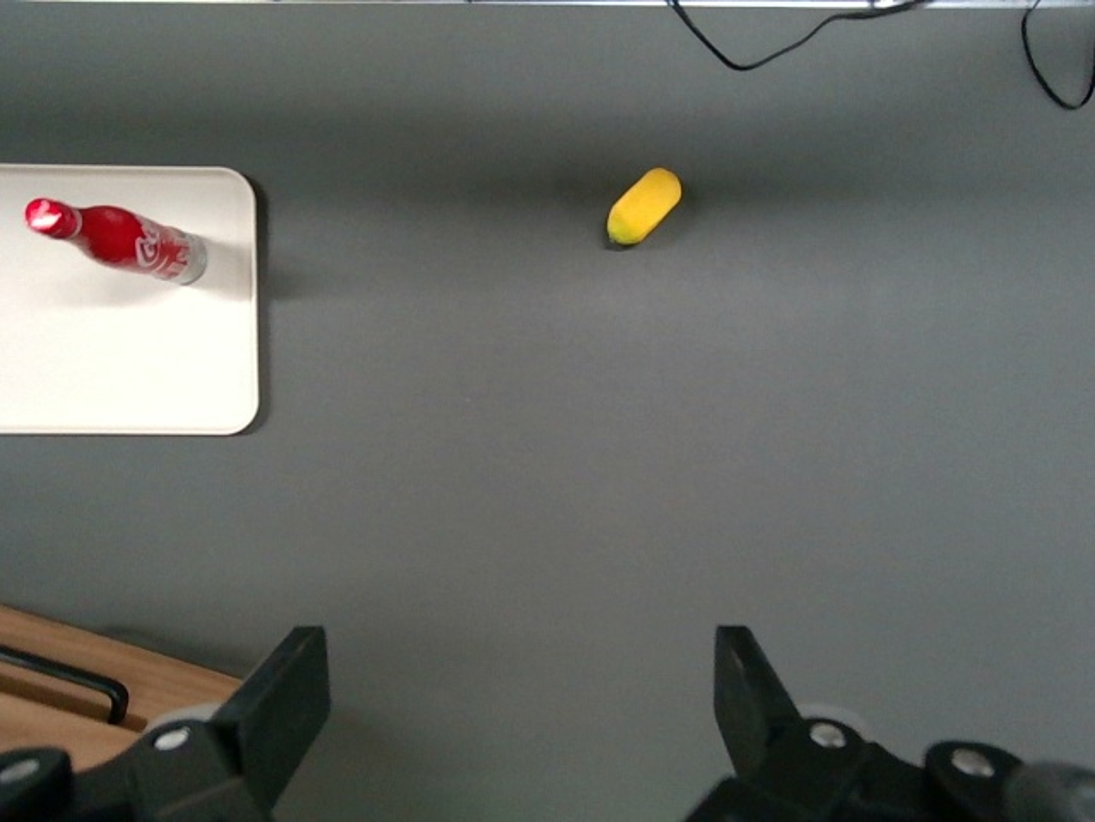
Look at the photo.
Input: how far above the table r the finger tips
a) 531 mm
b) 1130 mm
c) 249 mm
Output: a
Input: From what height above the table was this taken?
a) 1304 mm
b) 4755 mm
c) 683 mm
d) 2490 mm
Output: c
